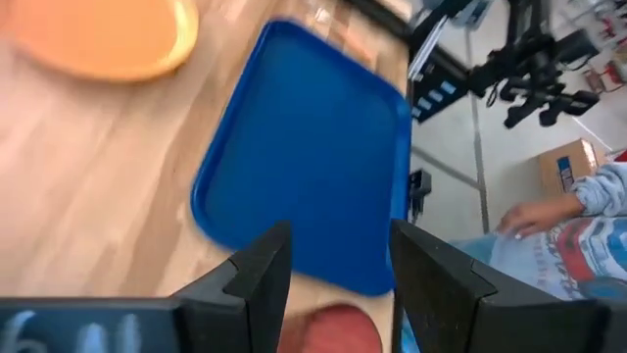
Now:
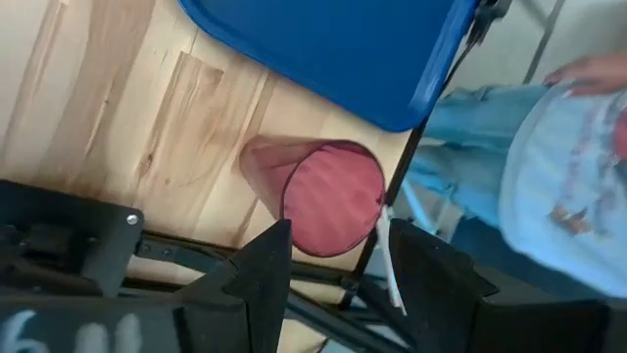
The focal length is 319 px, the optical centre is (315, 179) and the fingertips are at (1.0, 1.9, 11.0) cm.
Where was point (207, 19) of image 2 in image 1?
[214, 229]
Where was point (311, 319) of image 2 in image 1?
out of view
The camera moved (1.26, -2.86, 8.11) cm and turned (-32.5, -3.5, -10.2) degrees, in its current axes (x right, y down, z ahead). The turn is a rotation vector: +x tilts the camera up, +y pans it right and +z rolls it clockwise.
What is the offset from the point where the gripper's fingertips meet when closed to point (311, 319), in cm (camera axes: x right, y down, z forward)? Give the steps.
In image 1: out of view, so can't triangulate
Estimated depth ≈ 31.8 cm
Right of the camera = (x - centre x) × depth / focal length = (311 - 315) × 31.8 / 319 = -0.4 cm
Down from the camera = (y - centre y) × depth / focal length = (319 - 179) × 31.8 / 319 = 14.0 cm
From the fingertips = (right, down, depth) - fingertips = (-0.4, 14.0, 31.8) - (1.0, 1.9, 11.0) = (-1.4, 12.1, 20.8) cm
Between the fingers? no
